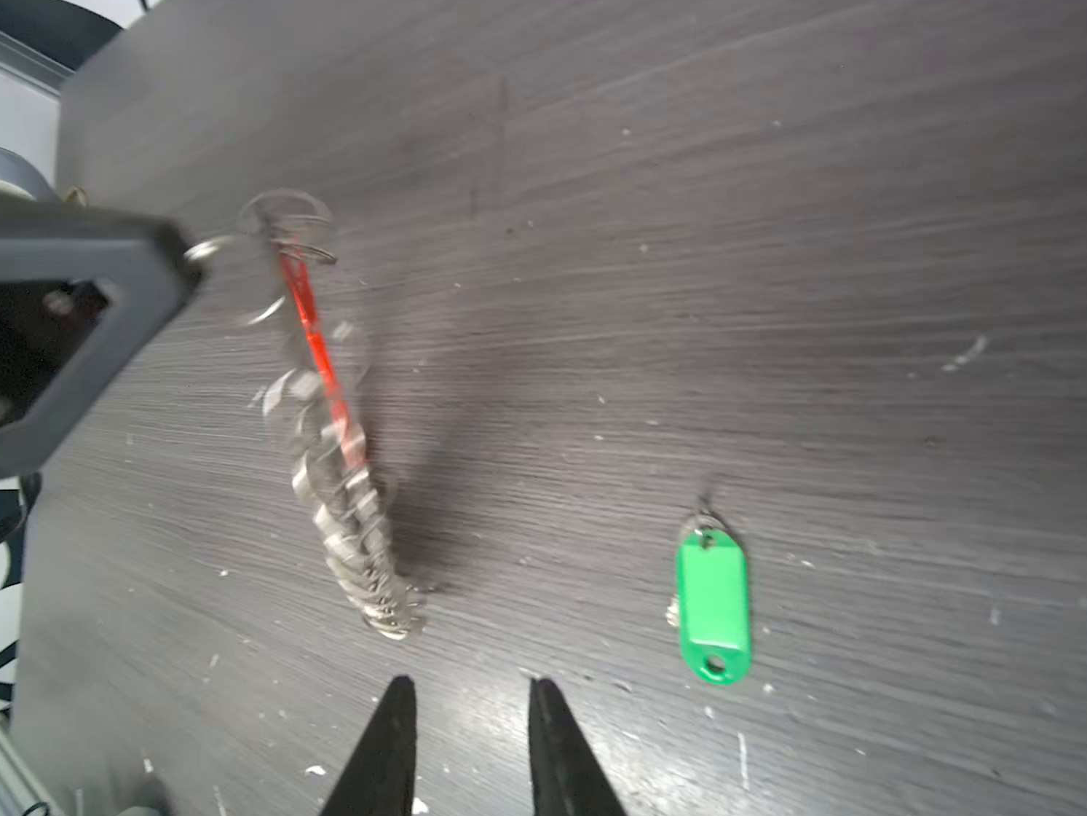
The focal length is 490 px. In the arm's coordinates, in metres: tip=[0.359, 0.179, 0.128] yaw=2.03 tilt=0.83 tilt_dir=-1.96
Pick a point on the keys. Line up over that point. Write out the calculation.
Keys: pixel (712, 597)
Going straight down, the gripper lands at: (639, 595)
Error right in the picture ≈ 0.026 m
Error up in the picture ≈ 0.003 m
Picture right, in the arm's axes = (cos(yaw), sin(yaw)) = (cos(2.03), sin(2.03)) = (-0.443, 0.896)
Picture up, in the arm's axes = (-sin(yaw), cos(yaw)) = (-0.896, -0.443)
Move = error right × picture right + error up × picture up = 0.026 × (-0.443, 0.896) + 0.003 × (-0.896, -0.443) = (-0.014, 0.022) m
New position = tip + move = (0.359, 0.179) + (-0.014, 0.022) = (0.345, 0.201) m
Length of the move = √((-0.014)² + 0.022²) = 0.026 m
Lined up before moving (within 0.02 m)? 0.026 ≥ 0.02, so no
